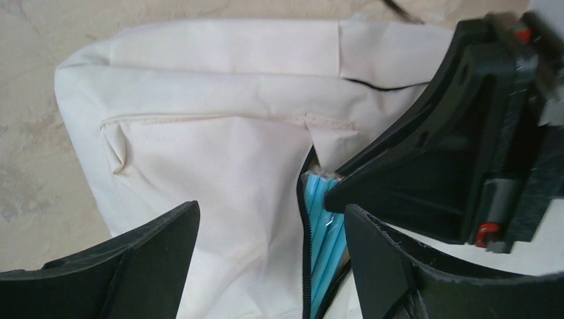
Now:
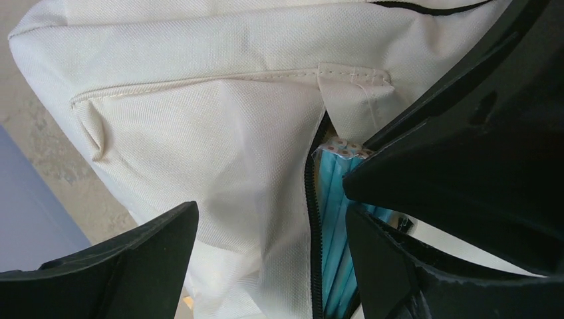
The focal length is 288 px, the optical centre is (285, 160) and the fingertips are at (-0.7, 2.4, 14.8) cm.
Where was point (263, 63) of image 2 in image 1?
[268, 108]
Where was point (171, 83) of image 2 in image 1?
[195, 115]
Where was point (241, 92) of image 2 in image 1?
[250, 126]
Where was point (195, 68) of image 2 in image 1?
[218, 107]
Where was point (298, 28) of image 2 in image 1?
[294, 88]
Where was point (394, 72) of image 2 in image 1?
[357, 123]
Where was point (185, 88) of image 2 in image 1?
[206, 120]
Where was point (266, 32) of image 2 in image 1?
[272, 88]
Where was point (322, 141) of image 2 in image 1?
[308, 168]
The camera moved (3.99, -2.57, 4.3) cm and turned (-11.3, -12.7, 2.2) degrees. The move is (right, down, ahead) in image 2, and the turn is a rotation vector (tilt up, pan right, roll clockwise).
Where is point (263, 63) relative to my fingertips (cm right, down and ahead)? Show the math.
In image 1: (268, 108)
Lens distortion: small
Without the rotation = (268, 108) rotated by (11.3, 12.7, -2.2) degrees = (330, 45)
Shift in x = 330 - 263 = 67 px
Pixels from centre = 330 - 285 = 45 px
Depth = (focal length · move right - pixels from centre · move ahead) / shift = (288 · 3.99 - 45 · 4.3) / 67 = (1149.12 - 193.5) / 67 = 955.62 / 67 = 14.3 cm
Right of the camera = (x - centre x) · depth / focal length = (263 - 285) · 14.3 / 288 = -1.1 cm
Down from the camera = (y - centre y) · depth / focal length = (63 - 160) · 14.3 / 288 = -4.8 cm
Offset = (right, down, depth) - fingertips = (-1.1, -4.8, 14.3) - (-0.7, 2.4, 14.8) = (-0.4, -7.2, -0.5) cm
Would closing now pinch that exact spot? no
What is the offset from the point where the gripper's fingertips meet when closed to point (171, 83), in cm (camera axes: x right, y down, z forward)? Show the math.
In image 1: (195, 115)
Lens distortion: small
Without the rotation = (195, 115) rotated by (11.3, 12.7, -2.2) degrees = (256, 60)
Shift in x = 256 - 171 = 85 px
Pixels from centre = 256 - 285 = -29 px
Depth = (focal length · move right - pixels from centre · move ahead) / shift = (288 · 3.99 - (-29) · 4.3) / 85 = (1149.12 - (-124.7)) / 85 = 1273.82 / 85 = 15.0 cm
Right of the camera = (x - centre x) · depth / focal length = (171 - 285) · 15.0 / 288 = -5.9 cm
Down from the camera = (y - centre y) · depth / focal length = (83 - 160) · 15.0 / 288 = -4.0 cm
Offset = (right, down, depth) - fingertips = (-5.9, -4.0, 15.0) - (-0.7, 2.4, 14.8) = (-5.2, -6.4, 0.2) cm
Would closing now pinch that exact spot? no
